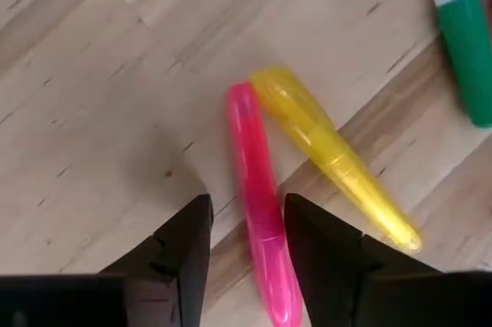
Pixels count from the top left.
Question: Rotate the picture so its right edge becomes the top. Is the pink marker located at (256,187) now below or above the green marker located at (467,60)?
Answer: below

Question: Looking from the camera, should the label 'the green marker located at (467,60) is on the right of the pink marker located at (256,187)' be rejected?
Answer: no

